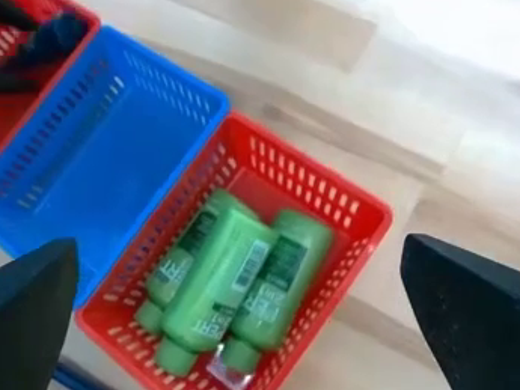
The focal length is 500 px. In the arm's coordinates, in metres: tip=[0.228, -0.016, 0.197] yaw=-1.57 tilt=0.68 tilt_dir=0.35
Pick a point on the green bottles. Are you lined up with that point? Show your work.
Green bottles: pixel (223, 280)
Going straight down, the gripper lands at: (313, 299)
Gap right in the picture ≈ -0.045 m
Gap up in the picture ≈ 0.009 m
Picture right, in the arm's axes = (cos(yaw), sin(yaw)) = (cos(-1.57), sin(-1.57)) = (0.001, -1.000)
Picture up, in the arm's axes = (-sin(yaw), cos(yaw)) = (1.000, 0.001)
Move = gap right × picture right + gap up × picture up = -0.045 × (0.001, -1.000) + 0.009 × (1.000, 0.001) = (0.009, 0.045) m
New position = tip + move = (0.228, -0.016) + (0.009, 0.045) = (0.237, 0.029) m
Length of the move = √(0.009² + 0.045²) = 0.046 m
Lined up (within 0.02 m)? 0.046 ≥ 0.02, so no
